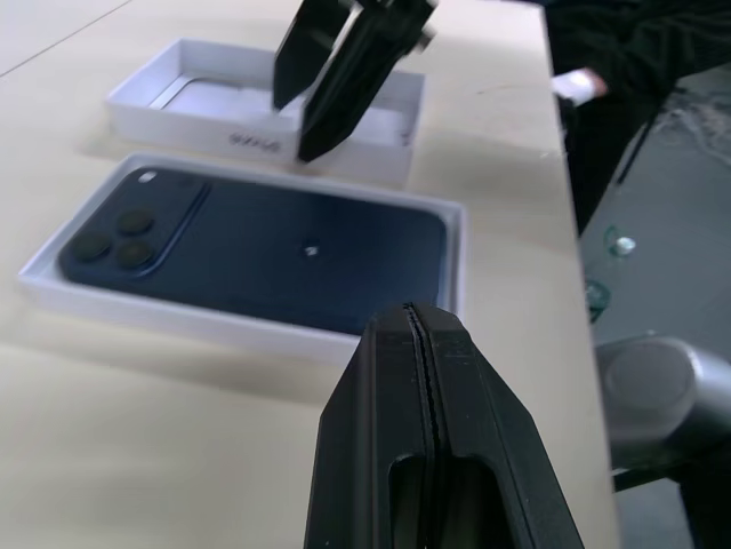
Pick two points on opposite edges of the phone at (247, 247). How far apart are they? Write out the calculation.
True size ≈ 14.9 cm
Edges: (88, 220), (442, 282)
Size in the image = √((442 − 88)² + (282 − 220)²) = 359 px
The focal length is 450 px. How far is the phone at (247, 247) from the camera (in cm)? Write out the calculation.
Depth = focal length × true size / size in the image = 450 × 14.9 / 359 = 18.7 cm
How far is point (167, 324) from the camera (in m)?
0.169
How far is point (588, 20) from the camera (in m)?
0.826
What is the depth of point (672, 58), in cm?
79.4
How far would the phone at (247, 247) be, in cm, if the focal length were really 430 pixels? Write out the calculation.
Depth = focal length × true size / size in the image = 430 × 14.9 / 359 = 17.8 cm
